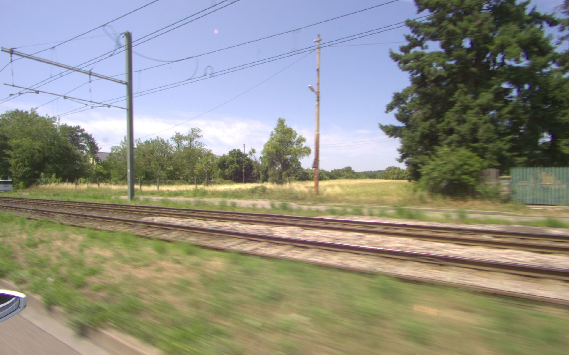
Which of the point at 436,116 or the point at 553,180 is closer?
the point at 553,180

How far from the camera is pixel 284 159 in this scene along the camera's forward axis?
42987mm

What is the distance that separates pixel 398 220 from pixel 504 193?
9.01 metres

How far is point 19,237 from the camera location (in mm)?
6243

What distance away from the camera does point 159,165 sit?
6764 cm

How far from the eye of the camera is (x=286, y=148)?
4626 centimetres

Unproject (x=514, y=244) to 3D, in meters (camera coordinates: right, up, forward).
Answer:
(4.89, -1.26, 6.20)

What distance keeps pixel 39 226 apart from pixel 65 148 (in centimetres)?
5349

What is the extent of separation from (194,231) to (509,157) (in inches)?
760

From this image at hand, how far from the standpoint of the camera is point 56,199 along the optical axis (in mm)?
21892

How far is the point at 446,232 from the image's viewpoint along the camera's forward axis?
813cm

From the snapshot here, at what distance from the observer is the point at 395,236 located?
747 centimetres

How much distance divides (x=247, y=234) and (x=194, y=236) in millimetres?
1535

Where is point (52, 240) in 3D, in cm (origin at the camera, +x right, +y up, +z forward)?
(-455, -109, 568)

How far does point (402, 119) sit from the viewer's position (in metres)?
23.6

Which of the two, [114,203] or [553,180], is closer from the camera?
[553,180]

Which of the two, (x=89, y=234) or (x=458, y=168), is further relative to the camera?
(x=458, y=168)

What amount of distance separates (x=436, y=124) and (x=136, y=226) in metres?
20.5

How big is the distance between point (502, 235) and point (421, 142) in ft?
47.8

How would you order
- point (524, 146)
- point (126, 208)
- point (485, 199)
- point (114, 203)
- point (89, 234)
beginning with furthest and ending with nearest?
point (524, 146) → point (114, 203) → point (485, 199) → point (126, 208) → point (89, 234)

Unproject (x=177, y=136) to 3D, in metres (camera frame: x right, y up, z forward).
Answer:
(-25.81, 10.83, 70.23)

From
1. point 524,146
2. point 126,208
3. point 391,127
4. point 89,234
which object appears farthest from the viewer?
point 391,127

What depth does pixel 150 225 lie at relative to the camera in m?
9.68
